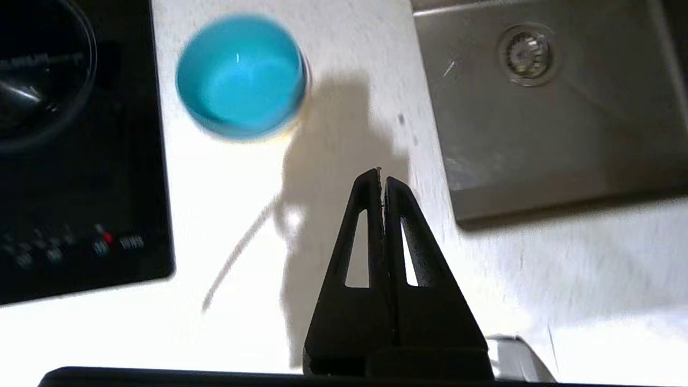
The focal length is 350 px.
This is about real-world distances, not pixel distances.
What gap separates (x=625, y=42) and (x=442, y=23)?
201 millimetres

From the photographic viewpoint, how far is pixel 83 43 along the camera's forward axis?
0.379 meters

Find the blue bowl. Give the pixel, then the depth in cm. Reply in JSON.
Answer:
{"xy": [242, 75], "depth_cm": 34.8}

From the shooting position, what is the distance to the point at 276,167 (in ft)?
1.160

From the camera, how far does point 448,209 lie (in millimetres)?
344

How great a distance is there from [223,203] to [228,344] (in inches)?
5.44

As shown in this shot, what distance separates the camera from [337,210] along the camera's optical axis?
13.54 inches

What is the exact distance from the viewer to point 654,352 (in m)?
0.322

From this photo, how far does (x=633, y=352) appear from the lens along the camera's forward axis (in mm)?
321

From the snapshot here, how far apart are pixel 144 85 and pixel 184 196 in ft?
0.434

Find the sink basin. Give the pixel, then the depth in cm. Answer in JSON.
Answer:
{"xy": [537, 107], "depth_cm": 37.1}

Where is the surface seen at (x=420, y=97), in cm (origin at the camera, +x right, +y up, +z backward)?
(7.8, 10.5, -36.9)

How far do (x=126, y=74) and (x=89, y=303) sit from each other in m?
0.241

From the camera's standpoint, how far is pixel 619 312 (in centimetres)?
32.6

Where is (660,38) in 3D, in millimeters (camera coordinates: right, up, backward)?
(344, 174, -384)

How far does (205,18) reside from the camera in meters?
0.387
